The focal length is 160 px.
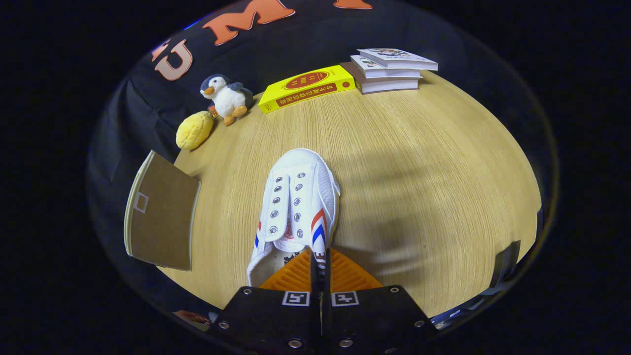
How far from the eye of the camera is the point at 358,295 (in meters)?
0.064

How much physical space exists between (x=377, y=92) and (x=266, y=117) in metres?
0.297

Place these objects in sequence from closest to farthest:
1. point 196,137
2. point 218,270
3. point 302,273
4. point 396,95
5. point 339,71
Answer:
point 302,273
point 218,270
point 396,95
point 339,71
point 196,137

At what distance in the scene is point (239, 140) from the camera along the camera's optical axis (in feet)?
1.234

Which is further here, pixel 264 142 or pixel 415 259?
pixel 264 142

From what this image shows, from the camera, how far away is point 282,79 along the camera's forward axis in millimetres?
560

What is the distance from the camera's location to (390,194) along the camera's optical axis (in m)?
0.195

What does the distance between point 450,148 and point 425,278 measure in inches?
8.83

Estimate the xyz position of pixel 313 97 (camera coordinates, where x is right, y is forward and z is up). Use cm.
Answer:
(-1.7, 37.0, 26.2)

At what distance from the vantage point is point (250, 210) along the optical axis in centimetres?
25.0

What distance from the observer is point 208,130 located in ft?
1.526

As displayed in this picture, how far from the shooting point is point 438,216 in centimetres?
15.9

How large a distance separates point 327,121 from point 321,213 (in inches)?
9.29

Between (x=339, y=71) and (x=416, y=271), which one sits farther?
(x=339, y=71)

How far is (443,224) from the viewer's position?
5.97 inches

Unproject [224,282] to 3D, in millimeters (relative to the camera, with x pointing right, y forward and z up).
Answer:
(-168, 192, -198)

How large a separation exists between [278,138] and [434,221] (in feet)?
1.061
